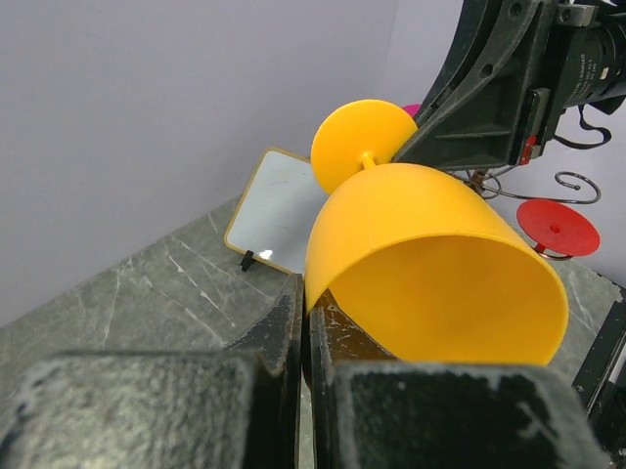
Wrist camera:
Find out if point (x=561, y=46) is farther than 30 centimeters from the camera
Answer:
no
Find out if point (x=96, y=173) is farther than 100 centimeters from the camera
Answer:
no
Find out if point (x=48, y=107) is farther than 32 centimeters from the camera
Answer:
yes
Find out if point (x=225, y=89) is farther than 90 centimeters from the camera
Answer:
no
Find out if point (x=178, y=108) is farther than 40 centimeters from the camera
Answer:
yes
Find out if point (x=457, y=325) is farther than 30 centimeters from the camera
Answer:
no
